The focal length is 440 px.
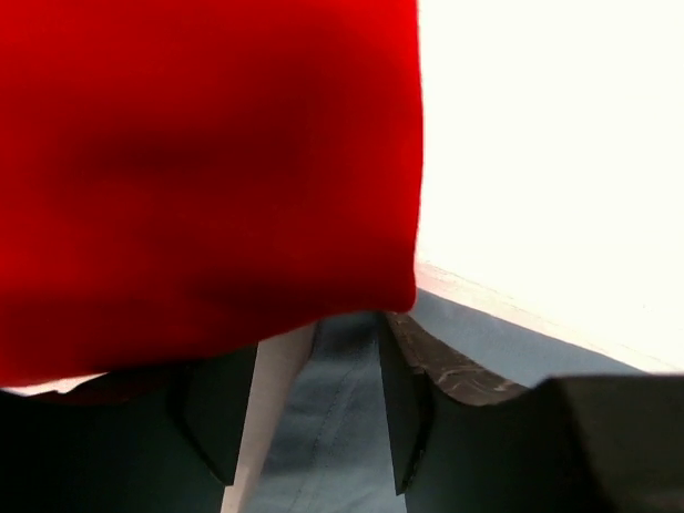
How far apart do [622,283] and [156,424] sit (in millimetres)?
161

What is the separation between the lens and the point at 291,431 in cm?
15.9

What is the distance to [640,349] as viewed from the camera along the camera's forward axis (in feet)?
0.54

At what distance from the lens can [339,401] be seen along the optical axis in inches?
6.25

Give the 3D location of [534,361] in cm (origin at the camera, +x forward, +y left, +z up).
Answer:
(16.2, -7.2, -3.9)

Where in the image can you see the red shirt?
[197, 155]

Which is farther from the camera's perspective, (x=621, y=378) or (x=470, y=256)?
(x=470, y=256)

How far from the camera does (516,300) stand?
157 mm

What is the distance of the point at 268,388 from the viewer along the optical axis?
0.510 ft

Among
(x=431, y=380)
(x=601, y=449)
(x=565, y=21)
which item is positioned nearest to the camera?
(x=601, y=449)

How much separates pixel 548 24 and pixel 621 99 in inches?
1.40

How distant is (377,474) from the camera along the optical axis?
0.17m

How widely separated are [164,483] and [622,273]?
161 millimetres

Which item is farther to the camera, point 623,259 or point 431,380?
point 623,259

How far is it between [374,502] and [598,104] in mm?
165

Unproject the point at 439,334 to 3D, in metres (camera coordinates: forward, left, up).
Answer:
(0.157, -0.035, -0.028)

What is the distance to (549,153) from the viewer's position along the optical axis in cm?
14.8

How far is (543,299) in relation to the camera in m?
0.16
